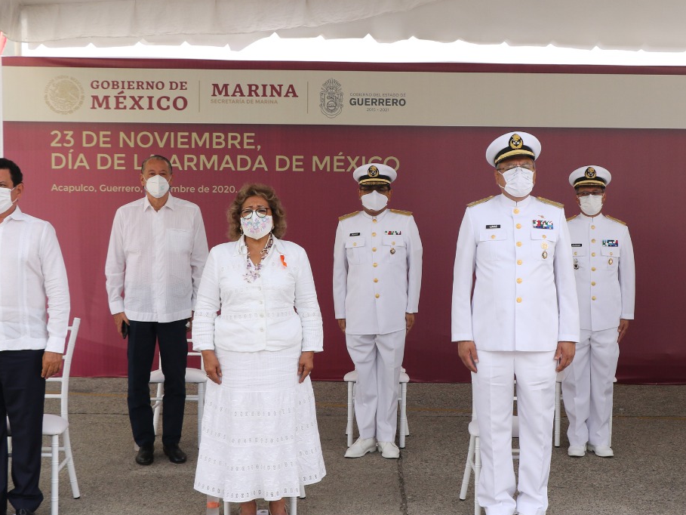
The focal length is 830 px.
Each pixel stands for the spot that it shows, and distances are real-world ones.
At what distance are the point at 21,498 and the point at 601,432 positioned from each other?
11.1 ft

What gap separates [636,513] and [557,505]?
15.9 inches

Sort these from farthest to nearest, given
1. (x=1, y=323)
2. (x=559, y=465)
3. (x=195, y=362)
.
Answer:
(x=195, y=362) → (x=559, y=465) → (x=1, y=323)

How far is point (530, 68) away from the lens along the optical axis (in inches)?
277

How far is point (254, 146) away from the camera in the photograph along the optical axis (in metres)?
7.20

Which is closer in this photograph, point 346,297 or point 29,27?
point 346,297

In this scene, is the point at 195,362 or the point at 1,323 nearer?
the point at 1,323

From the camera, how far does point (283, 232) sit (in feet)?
13.5

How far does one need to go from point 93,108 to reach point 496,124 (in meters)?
3.46

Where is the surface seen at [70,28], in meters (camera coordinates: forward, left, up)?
(6.91, 2.21, 1.86)

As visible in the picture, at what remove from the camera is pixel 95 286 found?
24.0 ft

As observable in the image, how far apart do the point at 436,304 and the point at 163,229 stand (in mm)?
2848

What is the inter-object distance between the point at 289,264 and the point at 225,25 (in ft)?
11.6

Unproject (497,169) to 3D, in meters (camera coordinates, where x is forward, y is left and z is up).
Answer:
(4.04, -0.76, 0.43)

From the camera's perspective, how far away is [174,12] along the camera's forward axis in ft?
22.5

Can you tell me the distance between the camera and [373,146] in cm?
717

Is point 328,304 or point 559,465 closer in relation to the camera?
point 559,465

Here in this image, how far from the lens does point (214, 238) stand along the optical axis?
728 cm

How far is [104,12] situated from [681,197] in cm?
514

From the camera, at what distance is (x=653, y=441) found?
18.2 ft

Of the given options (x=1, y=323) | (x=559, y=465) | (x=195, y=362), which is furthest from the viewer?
(x=195, y=362)

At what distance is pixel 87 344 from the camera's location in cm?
736

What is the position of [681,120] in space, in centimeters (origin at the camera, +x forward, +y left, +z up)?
(705, -294, 119)
